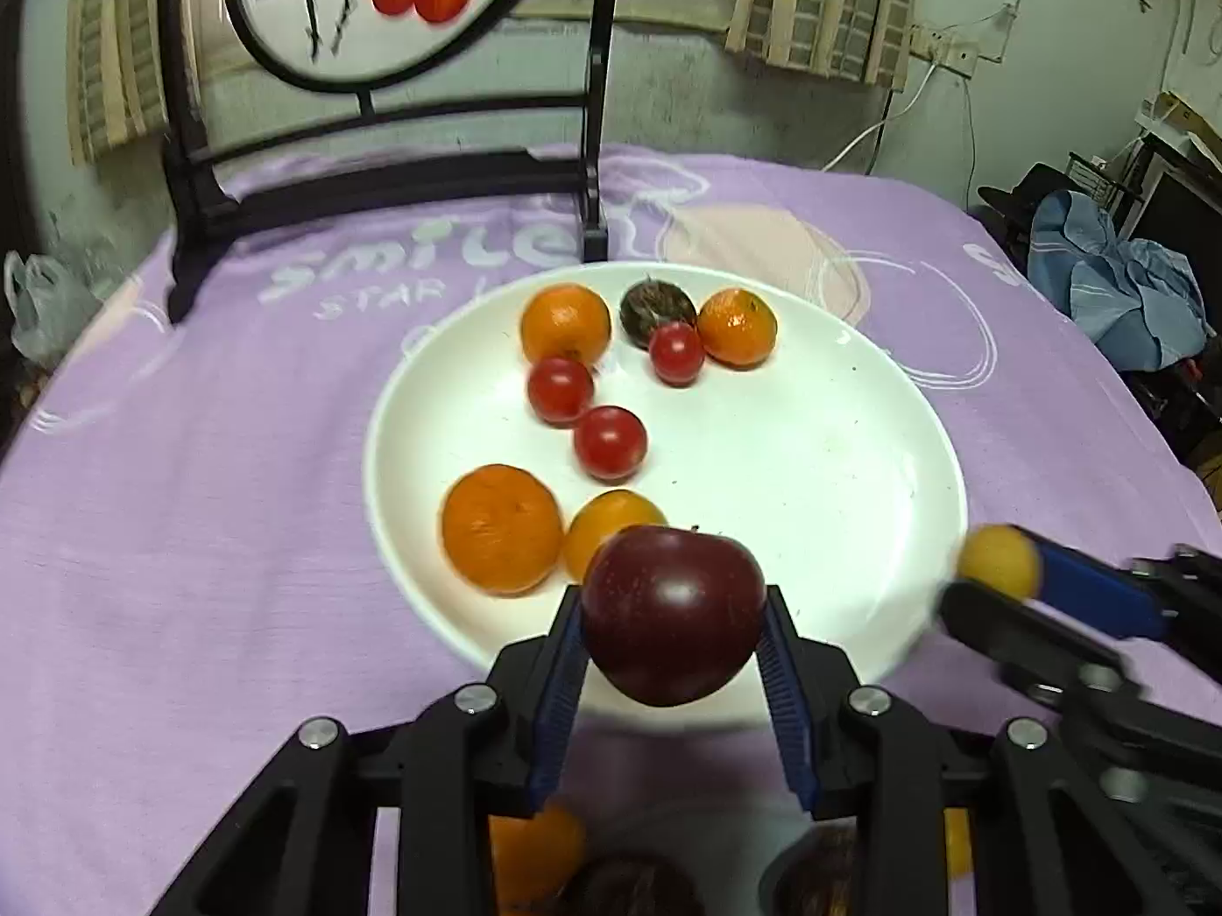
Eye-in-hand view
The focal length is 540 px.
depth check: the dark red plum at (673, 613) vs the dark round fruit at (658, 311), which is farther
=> The dark round fruit
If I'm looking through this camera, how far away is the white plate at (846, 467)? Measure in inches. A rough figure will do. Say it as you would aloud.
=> Ten inches
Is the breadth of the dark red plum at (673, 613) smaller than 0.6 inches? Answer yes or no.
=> No
